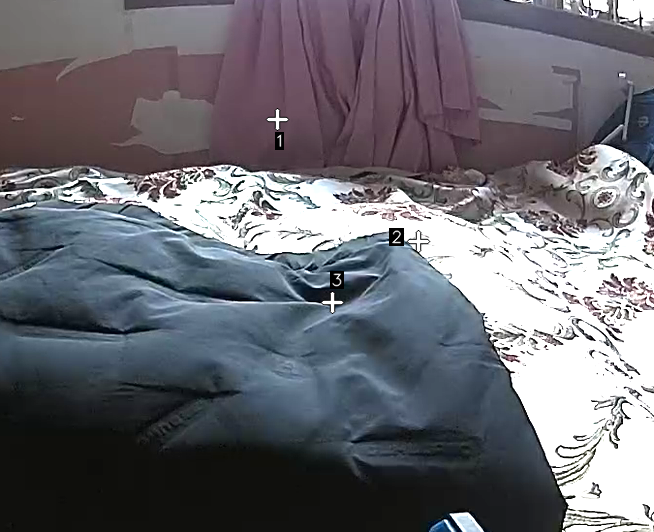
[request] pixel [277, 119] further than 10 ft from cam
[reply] no
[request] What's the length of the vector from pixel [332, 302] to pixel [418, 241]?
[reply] 1.1 ft
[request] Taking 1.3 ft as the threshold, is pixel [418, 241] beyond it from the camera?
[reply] yes
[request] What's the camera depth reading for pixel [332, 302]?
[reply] 1.2 ft
